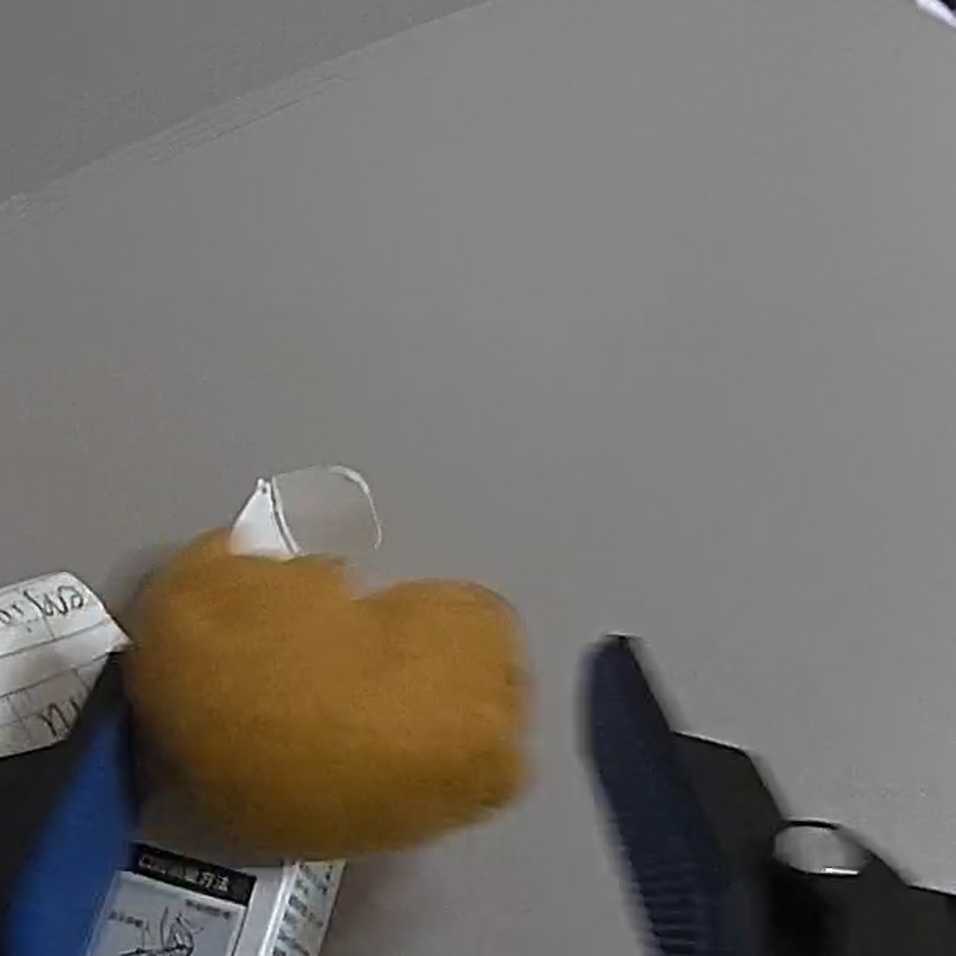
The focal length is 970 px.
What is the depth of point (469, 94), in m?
0.268
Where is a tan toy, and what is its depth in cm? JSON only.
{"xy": [329, 720], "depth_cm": 9.7}
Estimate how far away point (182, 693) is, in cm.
9.8
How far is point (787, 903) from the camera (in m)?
0.072
